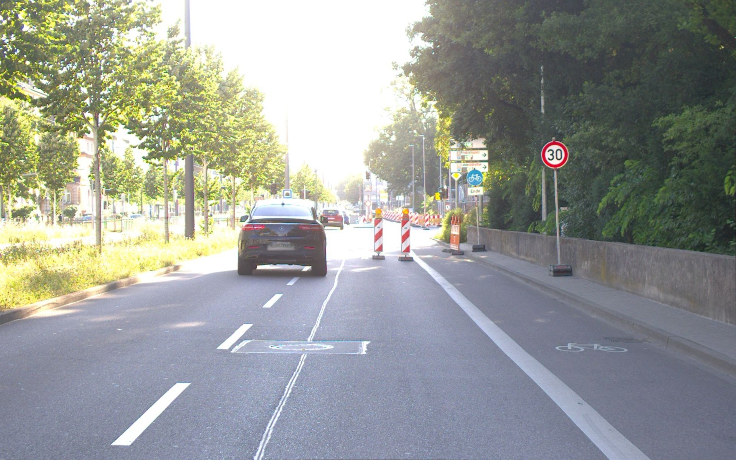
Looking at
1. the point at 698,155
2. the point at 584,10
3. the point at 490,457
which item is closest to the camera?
the point at 490,457

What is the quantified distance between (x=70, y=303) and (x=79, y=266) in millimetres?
6399

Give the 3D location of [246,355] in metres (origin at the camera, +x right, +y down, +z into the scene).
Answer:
(-1.26, 1.36, 13.85)

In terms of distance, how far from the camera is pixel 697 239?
71.1 ft

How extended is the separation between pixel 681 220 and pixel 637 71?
8490mm

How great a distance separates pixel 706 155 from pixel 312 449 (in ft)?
51.1

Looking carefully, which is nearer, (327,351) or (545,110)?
(327,351)

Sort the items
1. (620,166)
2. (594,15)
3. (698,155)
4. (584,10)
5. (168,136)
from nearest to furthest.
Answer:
(698,155) → (594,15) → (620,166) → (584,10) → (168,136)

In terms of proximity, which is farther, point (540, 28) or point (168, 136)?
point (168, 136)

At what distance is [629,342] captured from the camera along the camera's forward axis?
1594cm

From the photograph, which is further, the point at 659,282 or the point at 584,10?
the point at 584,10

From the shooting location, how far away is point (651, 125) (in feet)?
80.8

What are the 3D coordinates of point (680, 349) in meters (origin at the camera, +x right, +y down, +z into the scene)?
(3.56, 1.39, 14.83)

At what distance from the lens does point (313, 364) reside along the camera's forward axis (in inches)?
514

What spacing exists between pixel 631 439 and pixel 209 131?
31956 mm

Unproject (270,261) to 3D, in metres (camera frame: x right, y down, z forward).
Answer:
(-2.10, 0.79, 29.01)

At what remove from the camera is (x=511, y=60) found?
1594 inches

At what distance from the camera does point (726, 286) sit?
1667cm

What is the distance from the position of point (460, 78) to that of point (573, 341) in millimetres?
28249

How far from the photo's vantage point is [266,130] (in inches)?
2348

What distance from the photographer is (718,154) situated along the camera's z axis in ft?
69.7

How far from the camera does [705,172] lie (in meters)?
21.3

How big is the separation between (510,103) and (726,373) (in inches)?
1207
